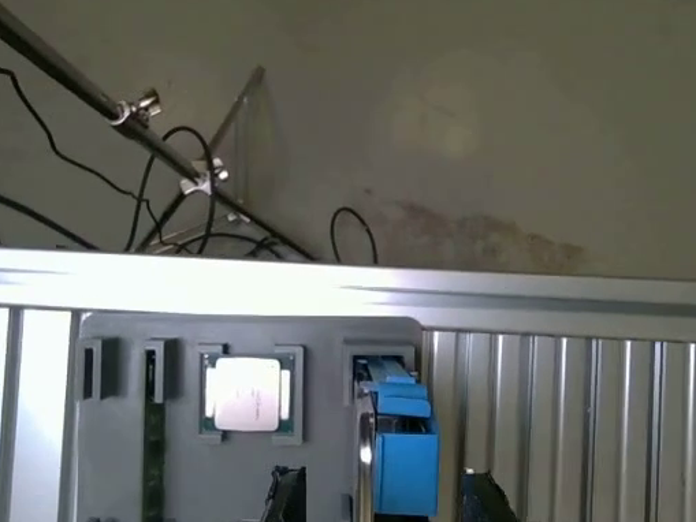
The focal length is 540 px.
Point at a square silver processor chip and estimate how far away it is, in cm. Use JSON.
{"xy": [245, 392], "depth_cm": 30.9}
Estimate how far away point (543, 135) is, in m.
1.188
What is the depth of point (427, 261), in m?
1.168
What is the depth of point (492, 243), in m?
1.171
